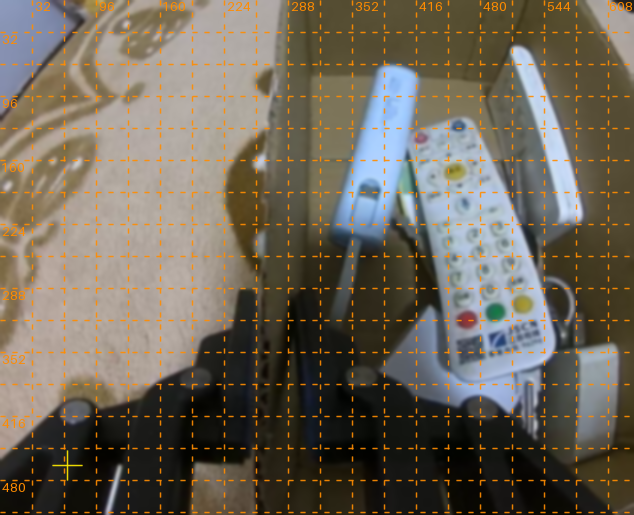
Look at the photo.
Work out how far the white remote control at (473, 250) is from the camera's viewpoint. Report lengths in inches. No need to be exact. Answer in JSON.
{"result_in": 6}
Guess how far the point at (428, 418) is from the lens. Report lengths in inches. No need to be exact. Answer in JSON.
{"result_in": 3}
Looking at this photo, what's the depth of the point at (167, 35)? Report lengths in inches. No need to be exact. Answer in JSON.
{"result_in": 12}
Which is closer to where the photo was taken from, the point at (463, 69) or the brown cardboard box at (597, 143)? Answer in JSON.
{"result": "brown cardboard box at (597, 143)"}
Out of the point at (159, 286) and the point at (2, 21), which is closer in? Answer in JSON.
{"result": "point at (159, 286)"}
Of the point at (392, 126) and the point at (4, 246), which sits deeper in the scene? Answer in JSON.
{"result": "point at (4, 246)"}
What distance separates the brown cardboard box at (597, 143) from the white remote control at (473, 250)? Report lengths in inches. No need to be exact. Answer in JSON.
{"result_in": 3}
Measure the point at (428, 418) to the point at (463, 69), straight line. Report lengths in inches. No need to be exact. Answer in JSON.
{"result_in": 9}
